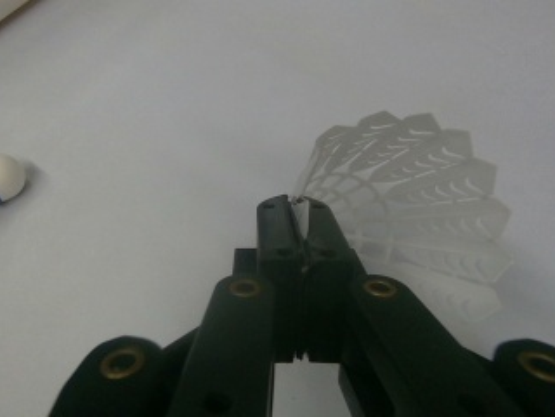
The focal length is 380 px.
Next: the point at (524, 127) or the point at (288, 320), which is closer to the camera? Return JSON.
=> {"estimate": "point at (288, 320)"}
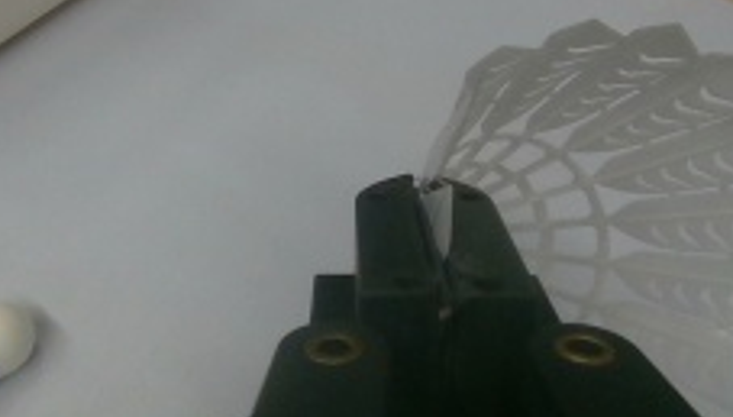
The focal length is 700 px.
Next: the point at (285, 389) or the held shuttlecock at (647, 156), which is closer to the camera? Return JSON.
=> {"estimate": "point at (285, 389)"}
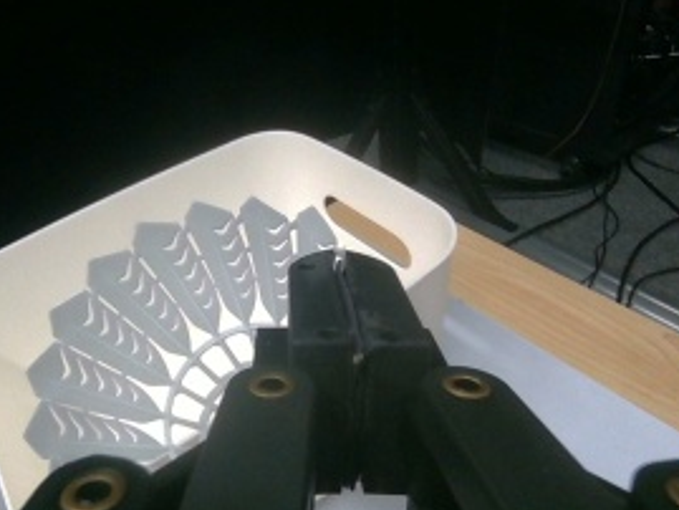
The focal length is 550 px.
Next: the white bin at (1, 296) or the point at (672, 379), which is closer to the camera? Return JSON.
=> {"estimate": "white bin at (1, 296)"}
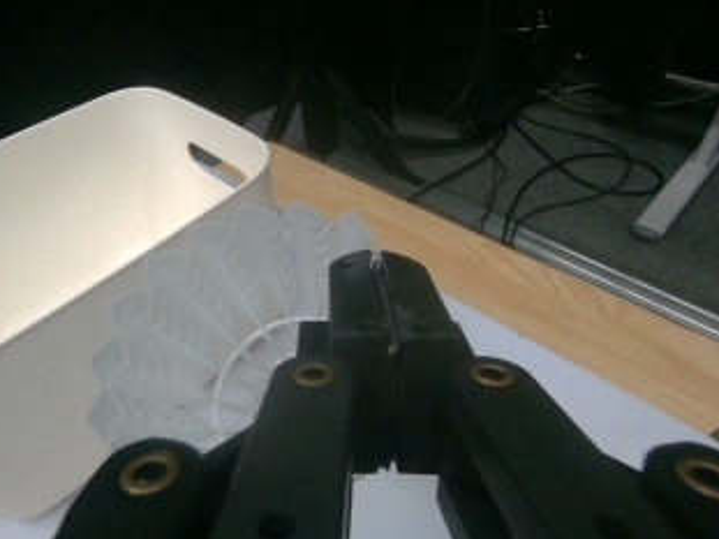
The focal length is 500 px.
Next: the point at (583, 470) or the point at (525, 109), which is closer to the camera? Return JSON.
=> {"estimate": "point at (583, 470)"}
